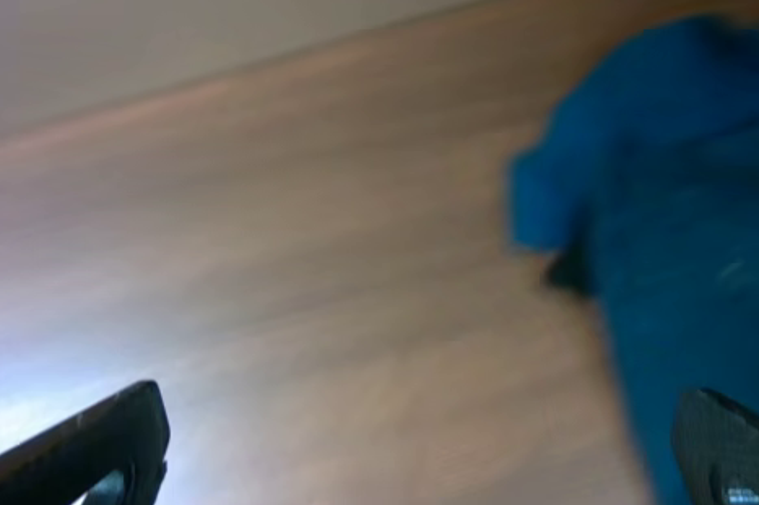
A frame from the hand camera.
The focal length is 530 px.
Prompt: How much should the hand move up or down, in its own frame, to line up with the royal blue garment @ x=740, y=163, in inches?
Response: Down: 2.4 in.

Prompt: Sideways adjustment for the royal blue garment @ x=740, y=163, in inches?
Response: Right: 9.4 in.

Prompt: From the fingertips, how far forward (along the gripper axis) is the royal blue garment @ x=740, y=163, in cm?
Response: 31.7 cm.

